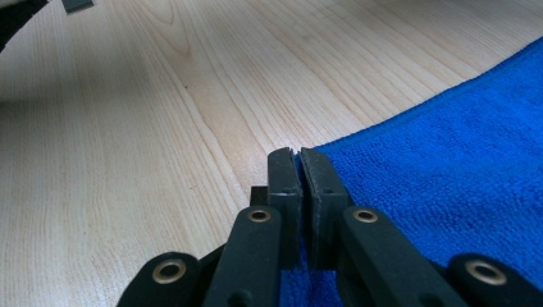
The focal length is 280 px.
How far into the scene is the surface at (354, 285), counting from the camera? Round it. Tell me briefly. The camera sees the surface at (354, 285) at a depth of 6cm.
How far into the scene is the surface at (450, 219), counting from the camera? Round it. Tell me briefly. The camera sees the surface at (450, 219) at a depth of 9cm.
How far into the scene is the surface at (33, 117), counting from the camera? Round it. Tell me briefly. The camera sees the surface at (33, 117) at a depth of 16cm.
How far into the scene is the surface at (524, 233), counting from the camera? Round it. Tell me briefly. The camera sees the surface at (524, 233) at a depth of 9cm.
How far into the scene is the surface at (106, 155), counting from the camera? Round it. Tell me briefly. The camera sees the surface at (106, 155) at a depth of 14cm.
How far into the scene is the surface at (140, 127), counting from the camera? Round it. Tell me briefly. The camera sees the surface at (140, 127) at a depth of 15cm.
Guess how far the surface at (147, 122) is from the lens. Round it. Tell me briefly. From where the picture was taken, the surface at (147, 122) is about 15cm away.
